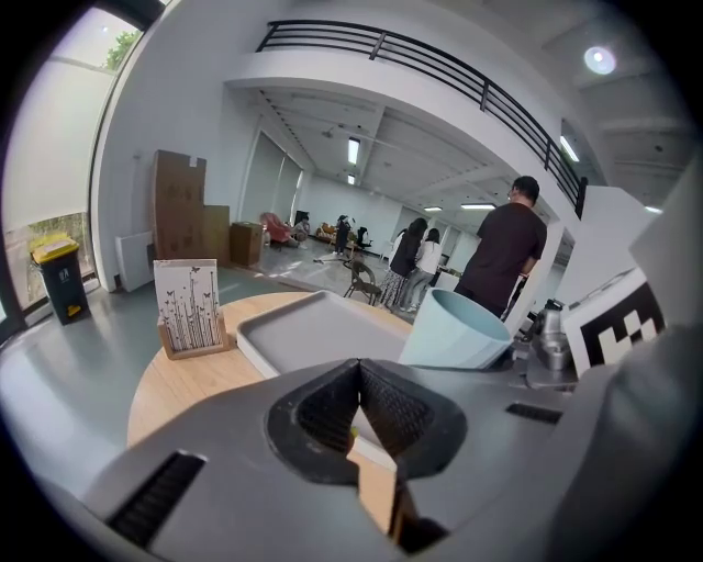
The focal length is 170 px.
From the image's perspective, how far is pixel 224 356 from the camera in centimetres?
20.8

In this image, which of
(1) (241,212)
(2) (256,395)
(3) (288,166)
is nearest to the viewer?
(2) (256,395)

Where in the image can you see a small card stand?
[193, 307]

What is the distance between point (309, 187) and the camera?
185.42 inches

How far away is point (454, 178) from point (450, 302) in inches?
158.28

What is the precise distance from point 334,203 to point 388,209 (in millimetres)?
1661

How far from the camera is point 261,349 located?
234 mm

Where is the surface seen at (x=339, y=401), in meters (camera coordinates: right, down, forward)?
(-0.007, 0.068, 0.082)

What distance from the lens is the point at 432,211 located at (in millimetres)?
4605

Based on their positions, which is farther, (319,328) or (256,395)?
(319,328)

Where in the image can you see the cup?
(455, 328)

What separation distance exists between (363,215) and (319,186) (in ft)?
5.482

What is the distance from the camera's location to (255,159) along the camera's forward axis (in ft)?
7.971

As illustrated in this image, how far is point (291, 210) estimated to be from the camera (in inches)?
190.27

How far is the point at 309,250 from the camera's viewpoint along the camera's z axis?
172.17 inches

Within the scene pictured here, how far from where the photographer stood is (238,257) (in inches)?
100.16

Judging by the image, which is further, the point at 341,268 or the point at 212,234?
the point at 341,268

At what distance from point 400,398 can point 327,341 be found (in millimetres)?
248

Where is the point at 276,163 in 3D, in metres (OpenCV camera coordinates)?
(-1.758, -2.711, 3.133)
